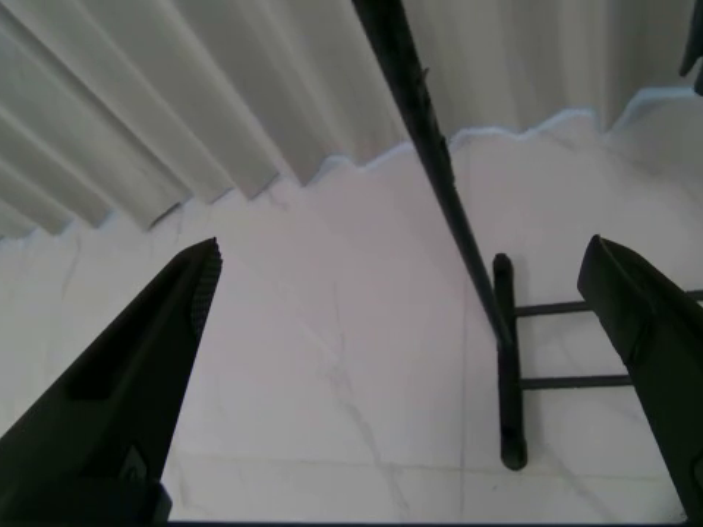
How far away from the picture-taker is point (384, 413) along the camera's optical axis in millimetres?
920

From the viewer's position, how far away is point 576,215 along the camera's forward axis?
986 millimetres

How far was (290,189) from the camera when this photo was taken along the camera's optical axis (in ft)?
4.59

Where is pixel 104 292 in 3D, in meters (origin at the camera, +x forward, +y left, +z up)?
(1.498, 0.769, -0.090)

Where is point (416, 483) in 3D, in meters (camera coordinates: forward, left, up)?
(0.829, -0.114, -0.387)

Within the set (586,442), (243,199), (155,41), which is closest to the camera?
(586,442)

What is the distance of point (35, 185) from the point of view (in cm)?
156.3

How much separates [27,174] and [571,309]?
5.343 ft

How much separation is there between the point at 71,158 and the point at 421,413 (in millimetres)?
1224

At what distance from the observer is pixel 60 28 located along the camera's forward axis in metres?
1.08

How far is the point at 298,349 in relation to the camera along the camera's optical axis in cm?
109.0

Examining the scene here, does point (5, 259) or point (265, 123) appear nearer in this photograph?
point (265, 123)

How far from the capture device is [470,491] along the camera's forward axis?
787 mm

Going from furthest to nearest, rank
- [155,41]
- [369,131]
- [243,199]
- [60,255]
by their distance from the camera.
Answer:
[60,255] → [243,199] → [369,131] → [155,41]

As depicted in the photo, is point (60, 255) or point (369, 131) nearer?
point (369, 131)

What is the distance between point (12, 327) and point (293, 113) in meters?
1.19

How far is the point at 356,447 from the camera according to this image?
35.73 inches

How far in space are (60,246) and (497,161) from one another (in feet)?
5.04

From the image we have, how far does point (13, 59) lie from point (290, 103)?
2.288ft

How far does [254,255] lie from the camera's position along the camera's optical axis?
131.9 cm

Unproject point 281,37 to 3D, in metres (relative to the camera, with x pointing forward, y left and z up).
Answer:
(1.068, 0.155, 0.506)

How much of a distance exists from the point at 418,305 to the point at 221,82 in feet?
2.29
